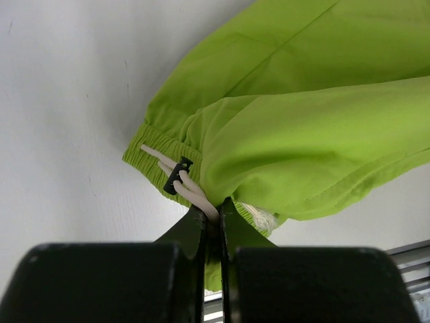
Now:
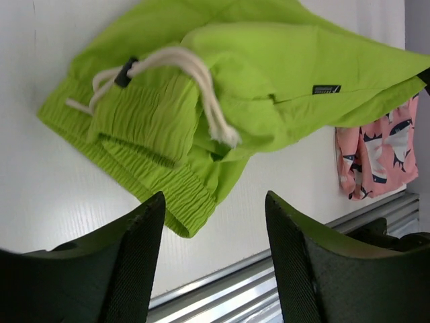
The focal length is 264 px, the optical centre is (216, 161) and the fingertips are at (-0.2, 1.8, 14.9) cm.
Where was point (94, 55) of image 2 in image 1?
[165, 101]
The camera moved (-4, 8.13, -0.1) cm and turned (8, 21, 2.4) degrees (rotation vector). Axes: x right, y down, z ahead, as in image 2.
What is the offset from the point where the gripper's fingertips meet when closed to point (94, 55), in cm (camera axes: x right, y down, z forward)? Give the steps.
In image 1: (165, 101)
Lens distortion: small
With the camera's turn undone = (165, 101) rotated by (-8, -21, -2.4) degrees = (52, 138)
Shift in y = 138 − 55 = 83 px
Pixels from centre = 138 − 161 = -23 px
Depth = (focal length × move down − pixels from centre × move ahead) / shift = (264 × 8.13 − (-23) × (-0.1)) / 83 = (2146.32 − 2.3) / 83 = 2144.02 / 83 = 25.8 cm
Right of the camera ≈ -12.1 cm
Down from the camera ≈ -10.5 cm
Offset = (right, down, depth) − fingertips = (-12.1, -10.5, 25.8) − (-0.2, 1.8, 14.9) = (-11.9, -12.3, 10.9) cm
If I closed now, would that point be between the fingertips? no
